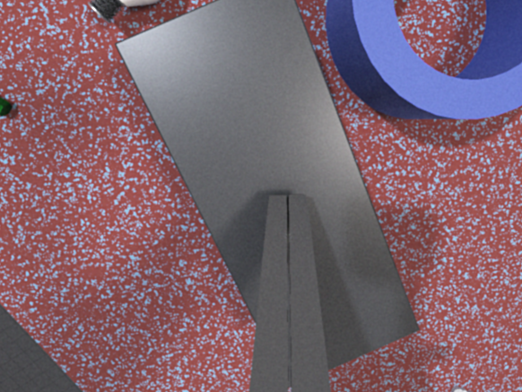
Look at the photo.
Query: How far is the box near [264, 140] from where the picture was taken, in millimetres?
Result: Roughly 127 mm.
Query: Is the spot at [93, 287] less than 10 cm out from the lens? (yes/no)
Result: No.
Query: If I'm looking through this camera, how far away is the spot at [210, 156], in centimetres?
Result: Roughly 12.8 cm.
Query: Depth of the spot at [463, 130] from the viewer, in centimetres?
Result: Roughly 18.3 cm.
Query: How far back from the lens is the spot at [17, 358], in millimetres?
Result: Roughly 1169 mm.
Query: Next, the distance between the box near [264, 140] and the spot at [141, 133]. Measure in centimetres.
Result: Roughly 8.7 cm.
